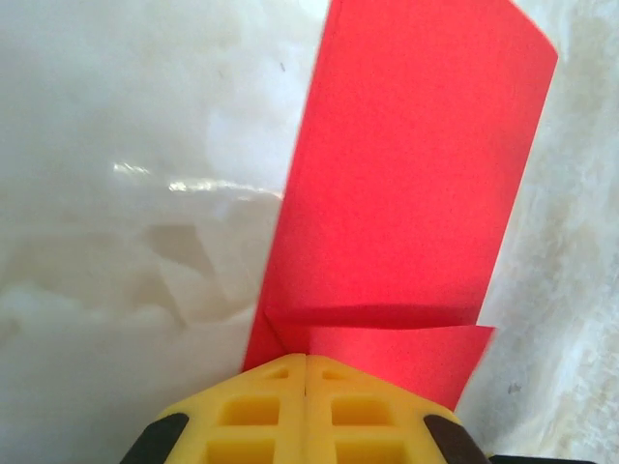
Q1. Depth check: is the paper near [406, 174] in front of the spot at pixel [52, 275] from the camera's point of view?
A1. No.

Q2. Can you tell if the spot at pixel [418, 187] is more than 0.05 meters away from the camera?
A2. Yes.

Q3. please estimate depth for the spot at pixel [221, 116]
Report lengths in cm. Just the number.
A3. 7.0

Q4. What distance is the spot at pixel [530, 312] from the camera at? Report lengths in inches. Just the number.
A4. 6.8

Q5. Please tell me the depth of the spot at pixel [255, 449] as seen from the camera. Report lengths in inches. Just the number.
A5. 2.3

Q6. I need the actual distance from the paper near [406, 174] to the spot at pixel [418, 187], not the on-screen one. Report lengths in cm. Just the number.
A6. 0.6

